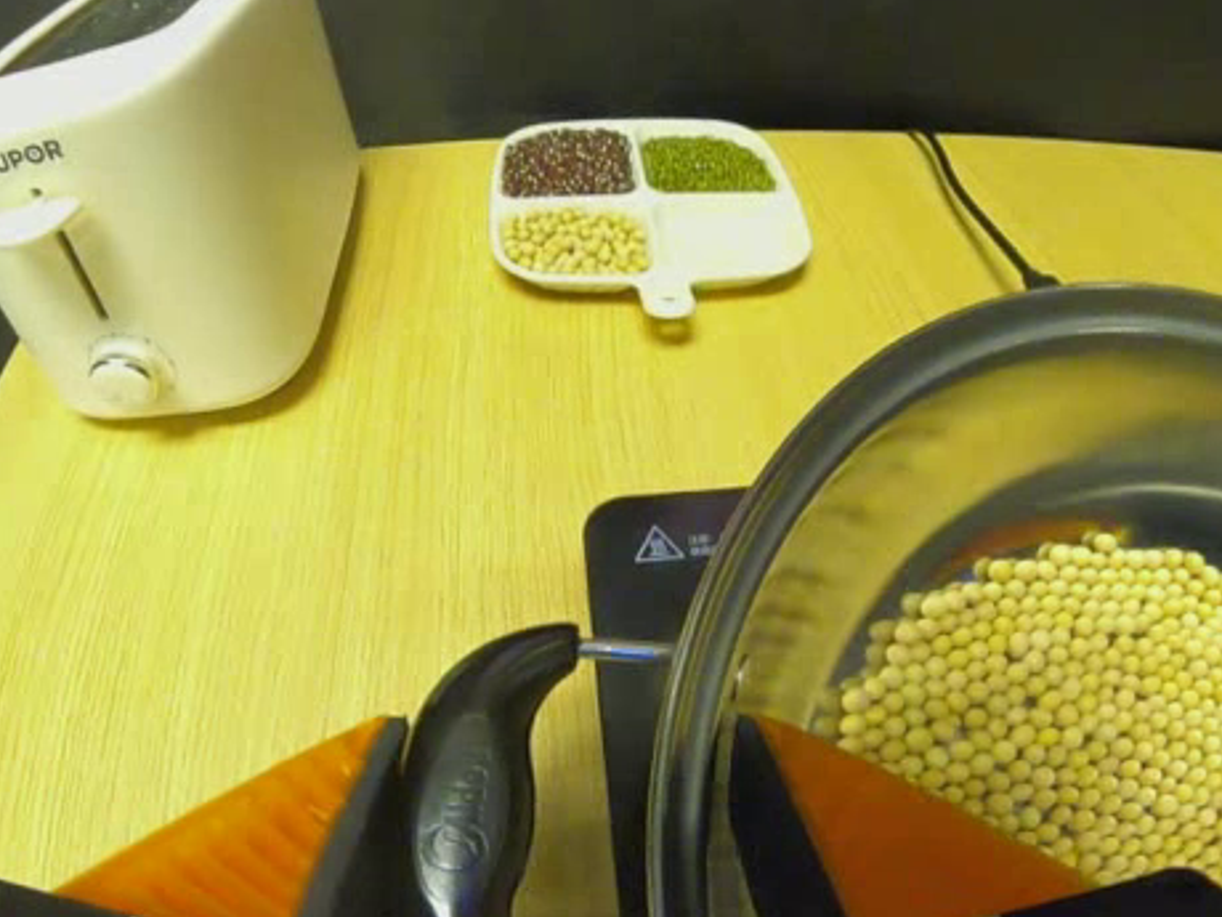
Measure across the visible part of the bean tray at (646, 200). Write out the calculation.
True span ≈ 15.3 cm
Opposite edges: (490, 221), (806, 221)
Apparent span = 806 − 490 = 316 px
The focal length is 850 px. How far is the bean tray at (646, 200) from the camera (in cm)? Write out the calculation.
Depth = focal length × true span / apparent span = 850 × 15.3 / 316 = 41.2 cm
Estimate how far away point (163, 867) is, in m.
0.087
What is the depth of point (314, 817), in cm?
10.7
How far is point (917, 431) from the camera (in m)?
0.169
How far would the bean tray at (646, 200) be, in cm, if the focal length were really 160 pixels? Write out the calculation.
Depth = focal length × true span / apparent span = 160 × 15.3 / 316 = 7.7 cm
